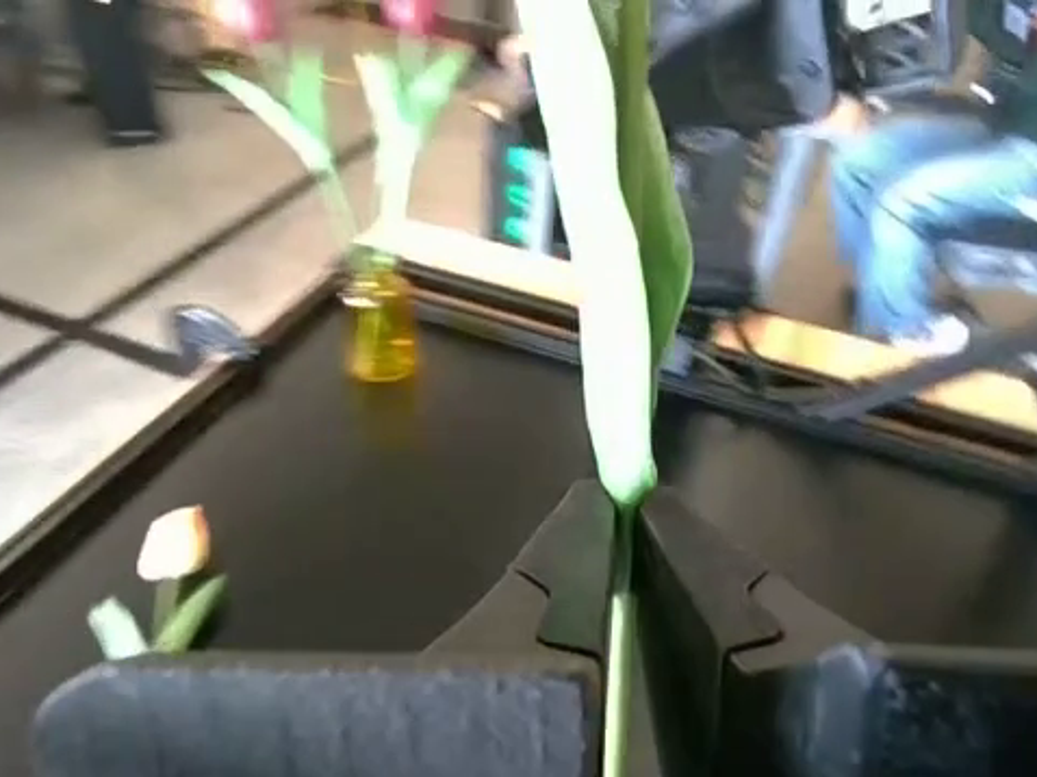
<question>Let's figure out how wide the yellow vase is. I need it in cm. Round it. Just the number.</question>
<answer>5</answer>
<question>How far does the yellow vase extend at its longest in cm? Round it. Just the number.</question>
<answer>11</answer>
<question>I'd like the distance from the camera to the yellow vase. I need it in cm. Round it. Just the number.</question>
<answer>64</answer>
